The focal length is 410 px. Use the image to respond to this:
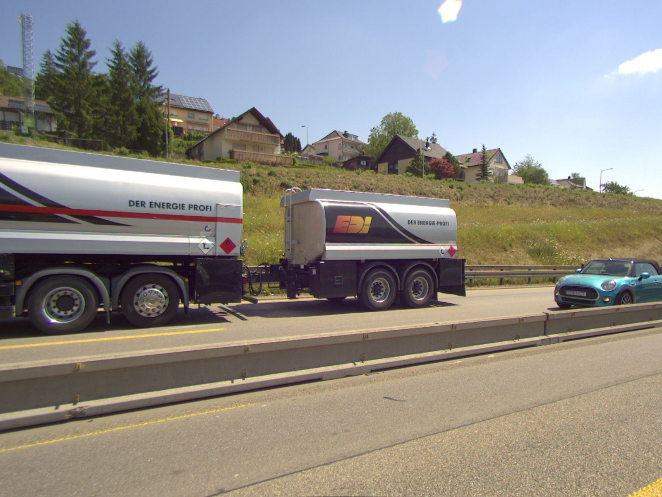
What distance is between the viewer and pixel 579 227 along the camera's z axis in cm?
3441

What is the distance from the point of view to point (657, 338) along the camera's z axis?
6.98m

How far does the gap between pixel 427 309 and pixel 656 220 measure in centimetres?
5135

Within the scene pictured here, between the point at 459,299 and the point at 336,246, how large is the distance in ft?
14.9

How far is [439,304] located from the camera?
10977 mm

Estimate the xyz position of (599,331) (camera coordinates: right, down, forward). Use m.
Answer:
(5.01, 1.50, 7.43)

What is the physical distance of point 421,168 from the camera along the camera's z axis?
2562 inches

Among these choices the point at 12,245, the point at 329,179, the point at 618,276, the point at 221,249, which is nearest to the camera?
the point at 12,245

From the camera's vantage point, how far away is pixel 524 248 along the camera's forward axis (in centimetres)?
2758

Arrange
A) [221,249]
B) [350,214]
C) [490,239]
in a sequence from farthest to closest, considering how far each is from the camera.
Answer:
1. [490,239]
2. [350,214]
3. [221,249]

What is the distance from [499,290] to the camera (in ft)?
48.1

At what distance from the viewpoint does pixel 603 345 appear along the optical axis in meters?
6.53

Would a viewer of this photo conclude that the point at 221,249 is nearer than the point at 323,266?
Yes

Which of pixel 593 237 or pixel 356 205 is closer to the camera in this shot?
pixel 356 205

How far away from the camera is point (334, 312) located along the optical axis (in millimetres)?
9468

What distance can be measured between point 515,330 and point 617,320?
3158mm

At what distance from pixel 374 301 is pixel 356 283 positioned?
1576mm

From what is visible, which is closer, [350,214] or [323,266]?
[350,214]

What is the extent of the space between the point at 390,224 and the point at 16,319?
26.8 ft

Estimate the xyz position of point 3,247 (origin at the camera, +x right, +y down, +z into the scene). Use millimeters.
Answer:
(-5178, -14, 6636)

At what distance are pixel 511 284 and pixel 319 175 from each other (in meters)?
30.4

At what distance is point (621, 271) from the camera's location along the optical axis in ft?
36.1

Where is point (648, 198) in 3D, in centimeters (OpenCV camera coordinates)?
(5776, -882, 7236)
